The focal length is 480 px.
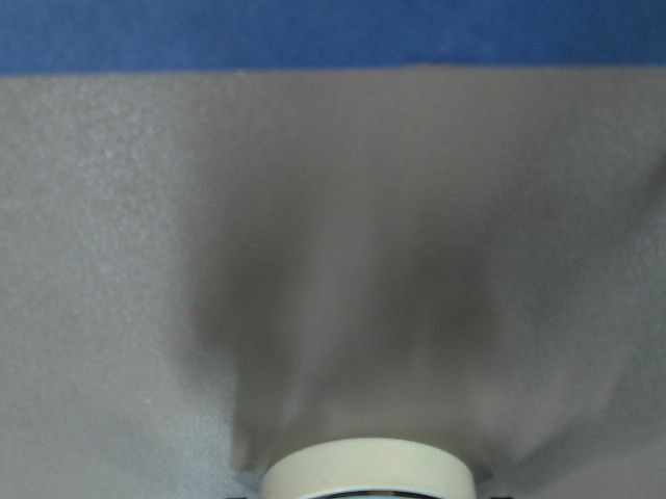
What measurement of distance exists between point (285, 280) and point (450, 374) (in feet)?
0.160

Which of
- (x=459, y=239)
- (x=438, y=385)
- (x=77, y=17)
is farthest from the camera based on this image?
(x=438, y=385)

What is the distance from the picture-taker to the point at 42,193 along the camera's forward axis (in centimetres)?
8.3

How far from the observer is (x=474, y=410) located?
125 mm

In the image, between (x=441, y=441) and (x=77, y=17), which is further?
(x=441, y=441)

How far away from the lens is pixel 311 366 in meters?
0.113

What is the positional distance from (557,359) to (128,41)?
0.108 m

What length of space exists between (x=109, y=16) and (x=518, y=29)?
5.7 cm

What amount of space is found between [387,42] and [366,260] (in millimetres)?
40

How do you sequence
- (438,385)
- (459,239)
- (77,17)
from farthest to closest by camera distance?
(438,385) → (459,239) → (77,17)

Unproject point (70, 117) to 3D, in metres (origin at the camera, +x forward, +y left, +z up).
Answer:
(0.075, 0.041, 0.021)

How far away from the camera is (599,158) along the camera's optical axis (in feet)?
0.264

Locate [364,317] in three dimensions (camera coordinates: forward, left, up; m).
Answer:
(0.103, -0.007, -0.014)

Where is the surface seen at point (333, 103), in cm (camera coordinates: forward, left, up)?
(7.4, 0.0, 2.3)

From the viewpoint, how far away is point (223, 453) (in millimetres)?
136

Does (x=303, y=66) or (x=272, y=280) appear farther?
(x=272, y=280)

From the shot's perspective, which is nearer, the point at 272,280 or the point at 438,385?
the point at 272,280

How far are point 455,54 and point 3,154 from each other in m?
0.073

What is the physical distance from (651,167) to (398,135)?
4.4 cm

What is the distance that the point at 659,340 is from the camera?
11.0 centimetres

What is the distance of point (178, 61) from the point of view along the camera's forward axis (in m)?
0.070

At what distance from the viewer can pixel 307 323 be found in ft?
0.341

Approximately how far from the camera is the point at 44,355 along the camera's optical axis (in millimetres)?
109
